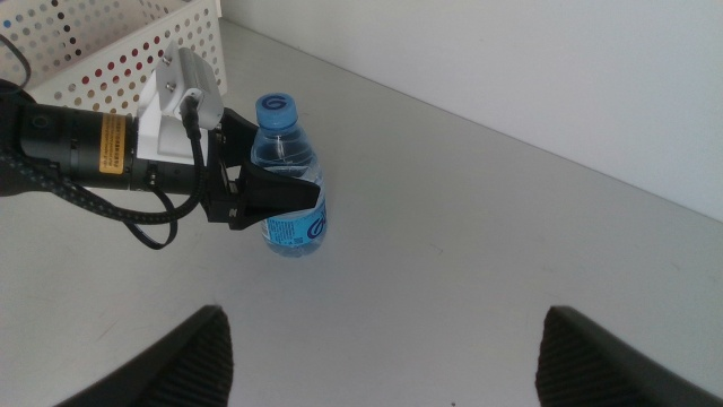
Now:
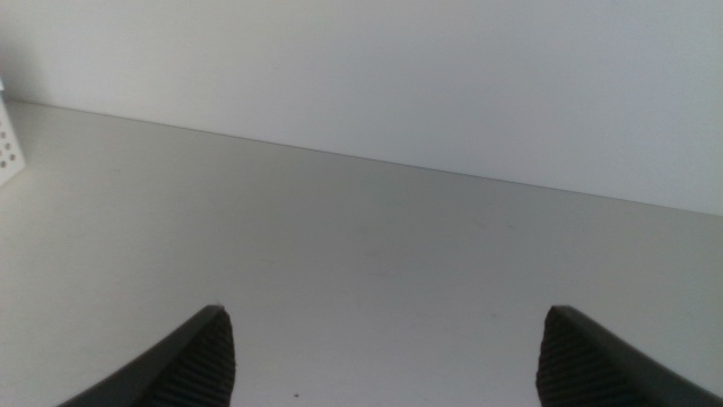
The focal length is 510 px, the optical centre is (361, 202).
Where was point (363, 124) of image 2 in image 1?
[564, 115]
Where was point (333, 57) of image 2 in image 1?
[555, 37]
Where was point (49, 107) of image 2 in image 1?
[251, 32]
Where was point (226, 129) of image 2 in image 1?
[414, 88]
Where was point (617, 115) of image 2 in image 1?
out of view
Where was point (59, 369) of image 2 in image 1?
[241, 301]
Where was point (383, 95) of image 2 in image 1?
[600, 89]
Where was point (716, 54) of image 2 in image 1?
out of view
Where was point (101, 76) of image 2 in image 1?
[306, 13]
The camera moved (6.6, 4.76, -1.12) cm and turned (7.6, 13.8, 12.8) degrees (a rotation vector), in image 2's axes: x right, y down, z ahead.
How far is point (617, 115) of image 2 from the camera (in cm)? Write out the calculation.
In image 1: out of view, so can't triangulate
Depth by eye ≈ 56.5 cm
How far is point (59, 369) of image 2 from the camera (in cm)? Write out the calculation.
In image 1: (241, 301)
Lens distortion: small
With the camera's turn undone = (241, 301) rotated by (-7.6, -13.8, -12.8) degrees = (131, 428)
Parallax in x = 131 - 59 = 72 px
Pixels from centre = 131 - 361 = -230 px
Depth = (focal length × move right - pixels from centre × move ahead) / parallax = (510 × 6.6 - (-230) × (-1.12)) / 72 = (3366 - 257.6) / 72 = 3108.4 / 72 = 43.2 cm
